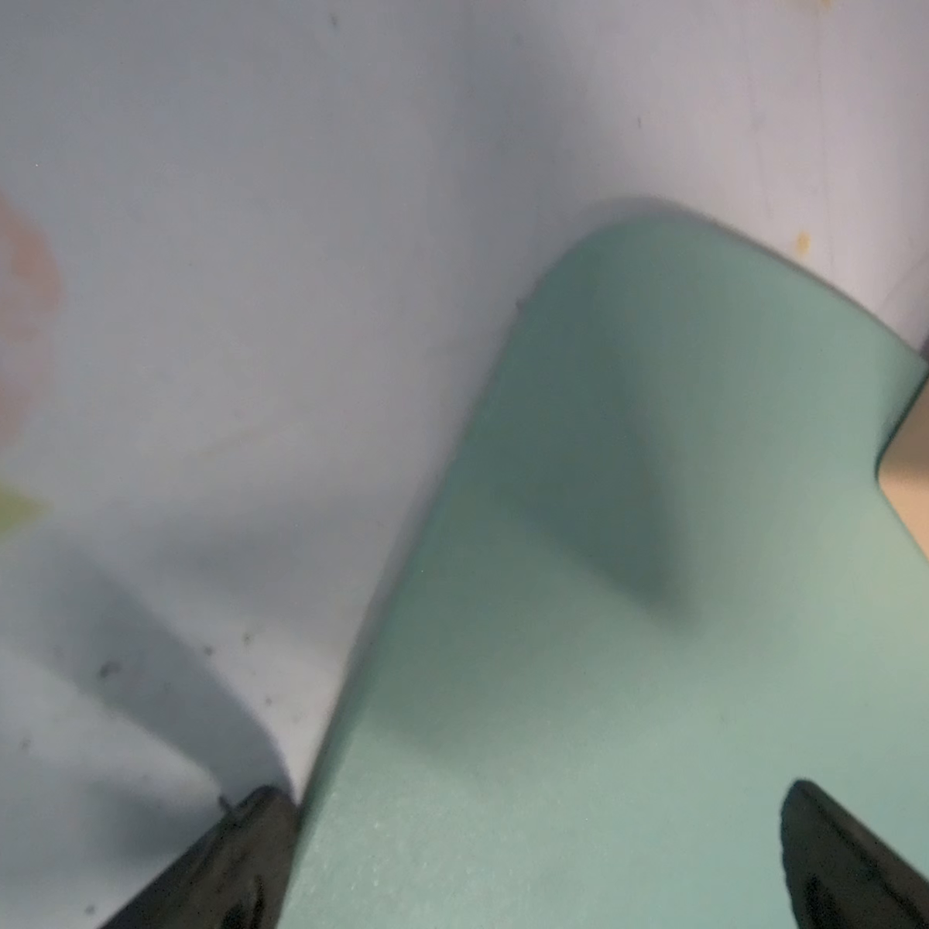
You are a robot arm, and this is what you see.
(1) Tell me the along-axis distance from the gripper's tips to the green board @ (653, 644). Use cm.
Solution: 2.5 centimeters
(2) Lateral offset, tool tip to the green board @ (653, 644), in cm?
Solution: 2.5 centimeters right
